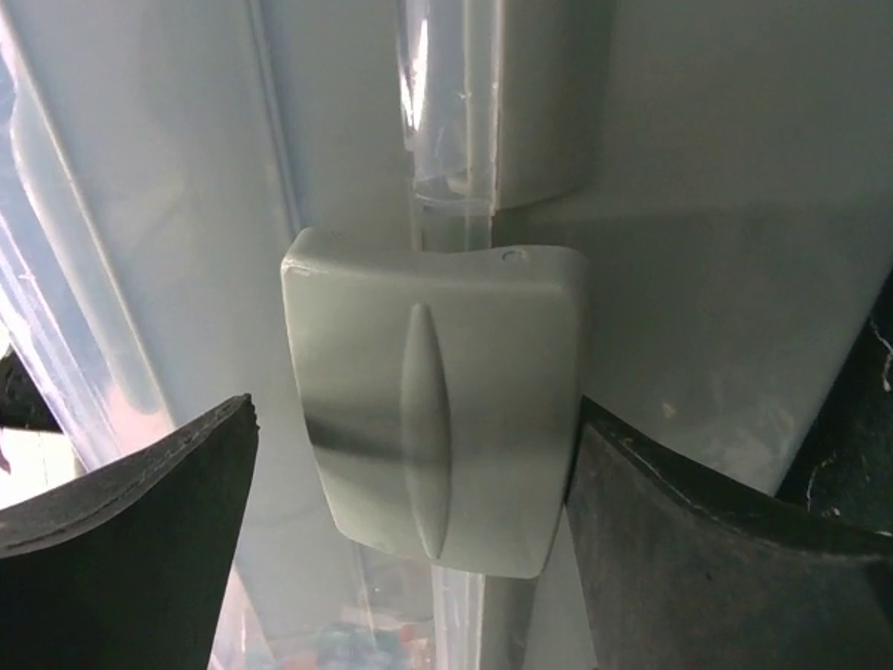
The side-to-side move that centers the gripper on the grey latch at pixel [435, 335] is 1.2 cm to the right.
